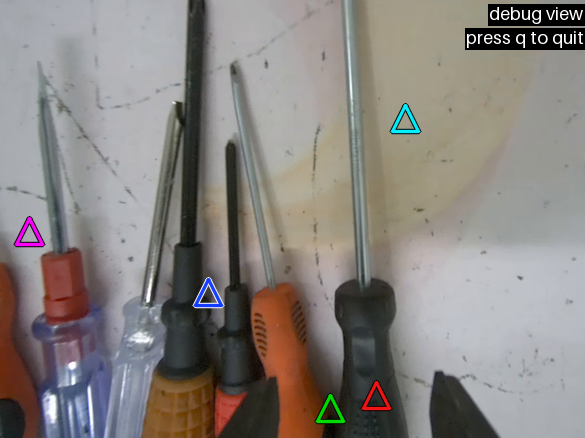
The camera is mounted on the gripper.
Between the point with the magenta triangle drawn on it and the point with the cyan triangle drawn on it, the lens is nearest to the point with the cyan triangle drawn on it.
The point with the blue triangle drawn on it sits 15 cm from the camera.
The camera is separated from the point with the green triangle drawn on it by 15 cm.
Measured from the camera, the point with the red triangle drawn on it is 13 cm away.
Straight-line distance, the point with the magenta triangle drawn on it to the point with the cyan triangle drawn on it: 15 cm.
